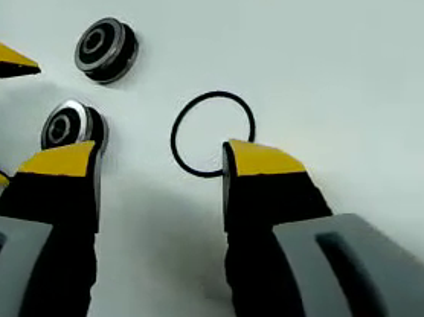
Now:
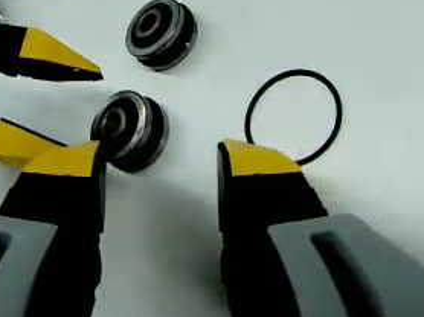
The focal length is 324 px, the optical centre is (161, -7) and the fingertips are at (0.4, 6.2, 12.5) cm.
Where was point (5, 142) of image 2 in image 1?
out of view
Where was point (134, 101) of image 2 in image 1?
[78, 110]
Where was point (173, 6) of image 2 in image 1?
[115, 26]
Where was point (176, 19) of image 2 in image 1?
[118, 37]
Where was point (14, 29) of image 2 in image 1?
out of view
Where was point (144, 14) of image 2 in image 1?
[90, 32]
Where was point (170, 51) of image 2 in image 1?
[112, 66]
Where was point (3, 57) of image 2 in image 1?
out of view
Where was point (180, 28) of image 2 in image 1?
[122, 46]
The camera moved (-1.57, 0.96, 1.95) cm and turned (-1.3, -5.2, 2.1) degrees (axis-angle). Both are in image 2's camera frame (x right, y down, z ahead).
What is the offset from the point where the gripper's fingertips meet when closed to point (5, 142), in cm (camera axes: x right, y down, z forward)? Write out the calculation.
In image 1: out of view, so can't triangulate
Depth: about 13.2 cm
Right of the camera: about -7.6 cm
Down from the camera: about 7.2 cm
Offset = (right, down, depth) - fingertips = (-7.6, 7.2, 13.2) - (0.4, 6.2, 12.5) = (-8.0, 1.0, 0.7) cm
Between the fingers? no
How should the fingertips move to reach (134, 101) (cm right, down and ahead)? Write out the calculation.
In image 1: (78, 110)
Lens distortion: too large to triangulate
Depth: about 15.9 cm
Right of the camera: about -1.4 cm
Down from the camera: about 5.5 cm
Offset = (right, down, depth) - fingertips = (-1.4, 5.5, 15.9) - (0.4, 6.2, 12.5) = (-1.8, -0.7, 3.4) cm
Between the fingers? no
